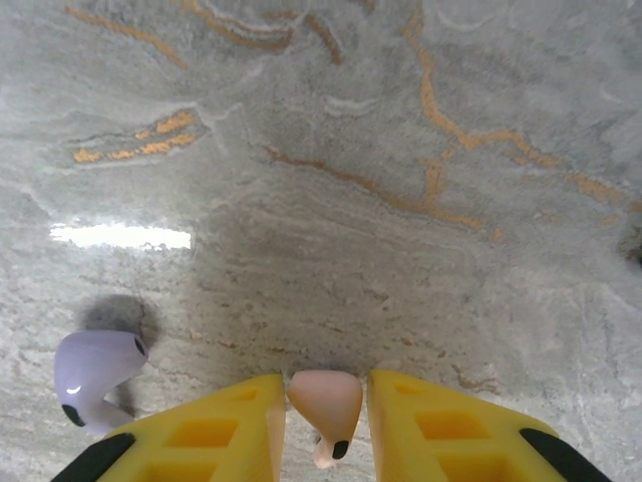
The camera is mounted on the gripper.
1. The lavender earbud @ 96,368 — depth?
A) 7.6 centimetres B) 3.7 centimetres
A) 7.6 centimetres
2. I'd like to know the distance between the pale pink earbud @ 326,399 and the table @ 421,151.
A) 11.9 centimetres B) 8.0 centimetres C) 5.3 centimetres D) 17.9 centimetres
C) 5.3 centimetres
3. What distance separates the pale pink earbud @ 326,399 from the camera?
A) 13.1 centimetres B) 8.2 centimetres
B) 8.2 centimetres
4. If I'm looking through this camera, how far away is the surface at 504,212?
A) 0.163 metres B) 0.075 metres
B) 0.075 metres
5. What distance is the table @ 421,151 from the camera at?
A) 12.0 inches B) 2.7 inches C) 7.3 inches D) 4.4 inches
B) 2.7 inches
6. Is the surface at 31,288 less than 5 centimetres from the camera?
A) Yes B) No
B) No
